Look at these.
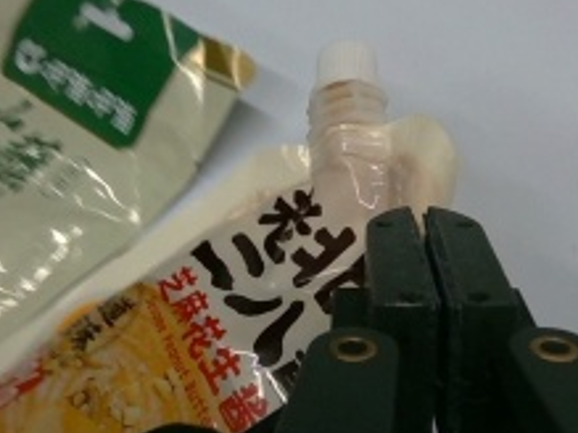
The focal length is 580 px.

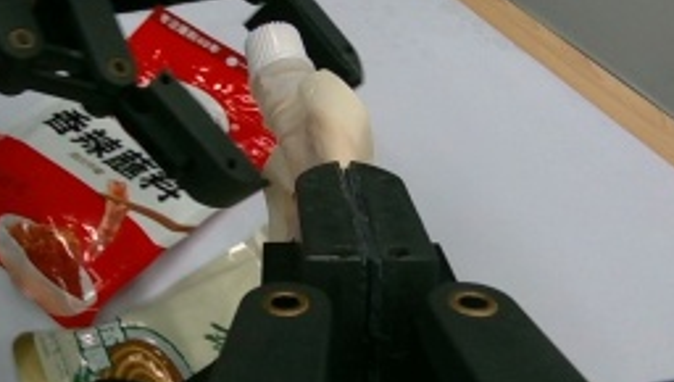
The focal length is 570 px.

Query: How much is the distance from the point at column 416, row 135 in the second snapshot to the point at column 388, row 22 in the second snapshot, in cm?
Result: approximately 15 cm
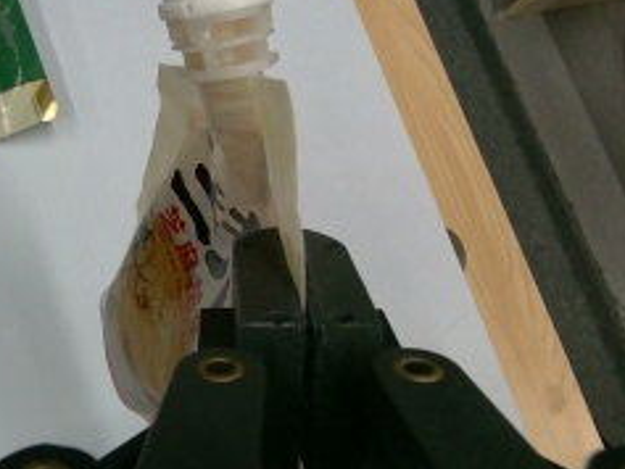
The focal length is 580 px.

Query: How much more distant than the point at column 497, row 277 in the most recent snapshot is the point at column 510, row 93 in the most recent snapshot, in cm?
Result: approximately 97 cm
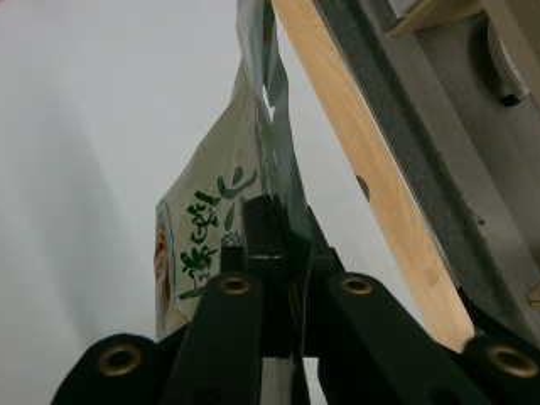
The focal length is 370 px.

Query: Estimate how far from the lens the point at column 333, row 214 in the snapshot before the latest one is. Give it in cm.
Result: approximately 43 cm
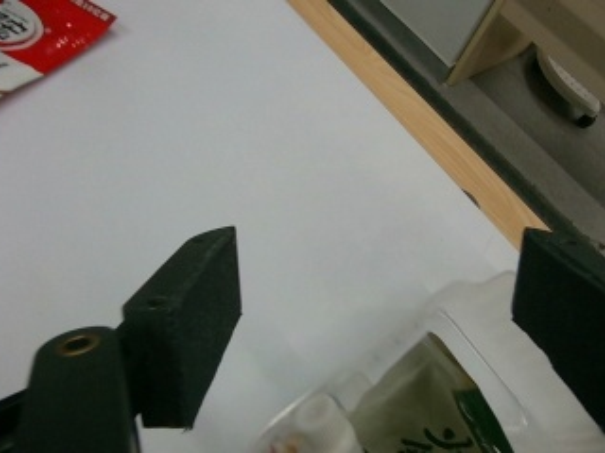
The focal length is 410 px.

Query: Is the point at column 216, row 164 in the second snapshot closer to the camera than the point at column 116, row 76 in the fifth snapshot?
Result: yes
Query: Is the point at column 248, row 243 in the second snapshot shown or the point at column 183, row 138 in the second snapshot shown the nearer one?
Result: the point at column 183, row 138 in the second snapshot shown
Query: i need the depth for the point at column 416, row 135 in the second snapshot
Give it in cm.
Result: approximately 42 cm
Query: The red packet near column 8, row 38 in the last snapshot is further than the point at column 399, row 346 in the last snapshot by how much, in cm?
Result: approximately 7 cm
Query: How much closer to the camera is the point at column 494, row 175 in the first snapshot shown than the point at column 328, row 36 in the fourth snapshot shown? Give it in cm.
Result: 36 cm
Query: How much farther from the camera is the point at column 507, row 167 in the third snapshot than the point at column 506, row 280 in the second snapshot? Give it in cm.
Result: 108 cm
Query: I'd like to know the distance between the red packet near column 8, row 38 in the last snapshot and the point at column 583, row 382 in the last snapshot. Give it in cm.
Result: approximately 52 cm
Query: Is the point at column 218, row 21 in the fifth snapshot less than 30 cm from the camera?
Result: no
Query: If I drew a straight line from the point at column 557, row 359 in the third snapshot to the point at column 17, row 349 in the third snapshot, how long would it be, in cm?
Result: approximately 43 cm
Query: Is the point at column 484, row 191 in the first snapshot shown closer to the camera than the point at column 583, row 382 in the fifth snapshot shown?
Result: no
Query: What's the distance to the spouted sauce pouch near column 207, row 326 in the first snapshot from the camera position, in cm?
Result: approximately 13 cm
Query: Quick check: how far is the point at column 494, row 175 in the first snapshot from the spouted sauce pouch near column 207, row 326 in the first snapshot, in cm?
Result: approximately 10 cm
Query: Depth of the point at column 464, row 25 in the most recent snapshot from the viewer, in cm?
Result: approximately 139 cm
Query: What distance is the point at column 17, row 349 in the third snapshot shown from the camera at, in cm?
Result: approximately 31 cm
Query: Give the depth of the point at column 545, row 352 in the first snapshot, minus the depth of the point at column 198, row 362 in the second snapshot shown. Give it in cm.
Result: -19 cm
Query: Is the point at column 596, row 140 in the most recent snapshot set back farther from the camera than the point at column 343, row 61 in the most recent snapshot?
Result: yes
